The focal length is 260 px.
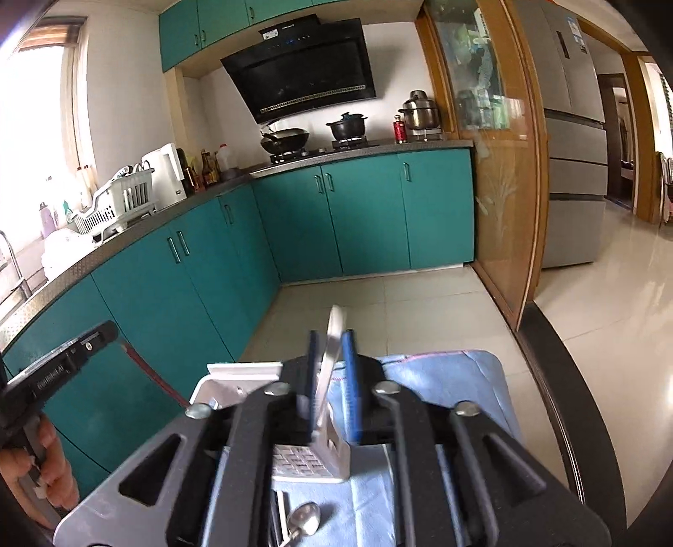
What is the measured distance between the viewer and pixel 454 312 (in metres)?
1.20

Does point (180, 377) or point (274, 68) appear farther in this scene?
point (274, 68)

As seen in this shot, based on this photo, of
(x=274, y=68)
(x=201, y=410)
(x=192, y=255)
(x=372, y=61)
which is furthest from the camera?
(x=372, y=61)

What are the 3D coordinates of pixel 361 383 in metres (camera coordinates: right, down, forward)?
(0.009, 0.038, 0.083)

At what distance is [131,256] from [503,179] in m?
1.46

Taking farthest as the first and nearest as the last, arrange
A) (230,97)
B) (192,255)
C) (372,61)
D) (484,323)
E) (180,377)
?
(230,97) > (372,61) > (484,323) > (192,255) > (180,377)

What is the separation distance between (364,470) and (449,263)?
57.49 inches

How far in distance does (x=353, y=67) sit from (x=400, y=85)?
0.39 meters

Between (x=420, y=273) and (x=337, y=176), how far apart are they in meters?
0.78

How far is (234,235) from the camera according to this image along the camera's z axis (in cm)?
121.0

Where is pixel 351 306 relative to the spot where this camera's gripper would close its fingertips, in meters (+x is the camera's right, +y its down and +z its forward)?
(0.096, 0.143, 1.282)

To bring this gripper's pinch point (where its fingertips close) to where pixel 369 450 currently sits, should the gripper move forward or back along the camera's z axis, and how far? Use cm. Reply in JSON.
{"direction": "forward", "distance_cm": 15.6}

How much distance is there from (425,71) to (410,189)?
3.373 feet

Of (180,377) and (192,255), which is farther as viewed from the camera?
(192,255)

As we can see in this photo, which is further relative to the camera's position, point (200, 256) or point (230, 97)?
point (230, 97)

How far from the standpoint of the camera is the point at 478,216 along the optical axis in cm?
131.4

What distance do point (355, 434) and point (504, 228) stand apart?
4.161 feet

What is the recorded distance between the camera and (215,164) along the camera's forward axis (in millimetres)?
1509

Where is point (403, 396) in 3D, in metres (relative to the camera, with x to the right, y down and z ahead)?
(0.022, 0.039, 0.073)

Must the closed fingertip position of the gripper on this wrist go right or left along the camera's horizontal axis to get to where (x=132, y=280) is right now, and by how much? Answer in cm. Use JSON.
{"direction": "left", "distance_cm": 60.5}

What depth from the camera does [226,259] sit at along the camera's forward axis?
3.703 feet

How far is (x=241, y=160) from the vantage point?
178.8 centimetres

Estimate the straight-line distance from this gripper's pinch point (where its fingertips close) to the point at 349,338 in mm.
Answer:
17

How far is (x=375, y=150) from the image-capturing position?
1.24m

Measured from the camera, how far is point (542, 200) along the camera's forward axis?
0.69 metres

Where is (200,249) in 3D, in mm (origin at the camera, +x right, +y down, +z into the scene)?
(-540, -100, 945)

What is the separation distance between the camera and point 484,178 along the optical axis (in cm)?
113.5
